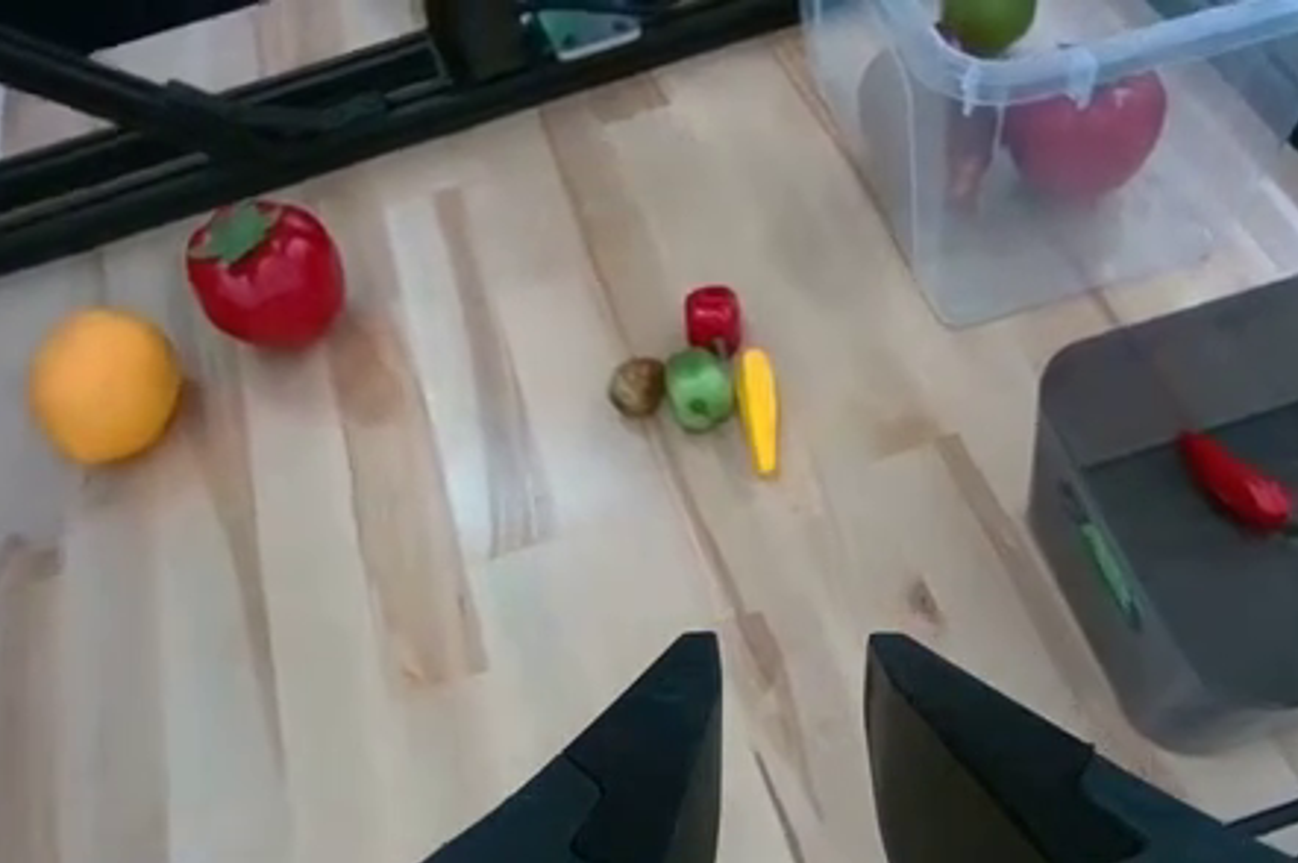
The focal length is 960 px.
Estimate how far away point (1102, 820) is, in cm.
6.5
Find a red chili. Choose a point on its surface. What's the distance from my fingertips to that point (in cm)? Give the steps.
Where the fingertips would meet: at (816, 684), depth ≈ 10.9 cm
Red chili: at (1234, 476), depth ≈ 37.2 cm
Forward = object depth − fingertip depth = 37.2 − 10.9 = 26.3 cm
Right of the fingertips ≈ 19.0 cm
Down from the fingertips ≈ -3.6 cm
Straight-line distance = √(forward² + right² + down²) = √(26.3² + 19.0² + (-3.6)²) = 32.6 cm
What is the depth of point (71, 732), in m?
0.390
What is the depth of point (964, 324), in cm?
44.2
